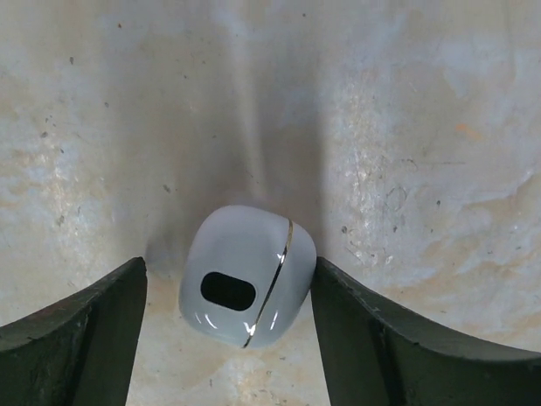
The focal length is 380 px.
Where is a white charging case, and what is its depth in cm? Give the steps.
Pixel: (247, 276)
Edge pixels: (225, 342), (269, 212)
Apparent size = sqrt((269 - 225)^2 + (342 - 212)^2) = 137 px
Actual size ≈ 4.9 cm
Distance from the camera = focal length * actual size / apparent size = 380 * 4.9 / 137 = 13.6 cm
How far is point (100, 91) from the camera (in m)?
0.13
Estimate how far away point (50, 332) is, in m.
0.08
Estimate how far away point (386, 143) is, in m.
0.13
